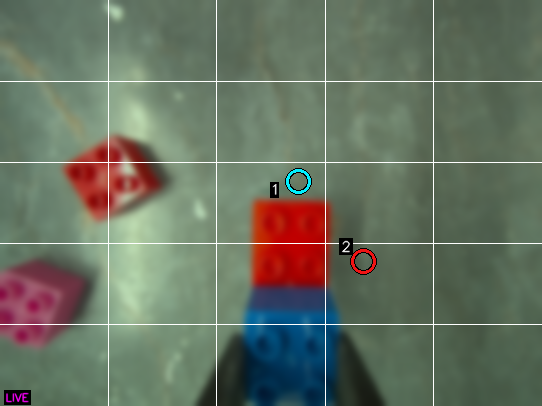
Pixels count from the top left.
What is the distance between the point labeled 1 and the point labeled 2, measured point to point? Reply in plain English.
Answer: My estimate is 6.5 cm.
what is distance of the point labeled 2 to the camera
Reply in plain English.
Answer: Approximately 16.5 cm.
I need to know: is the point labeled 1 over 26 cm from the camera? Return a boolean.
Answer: False
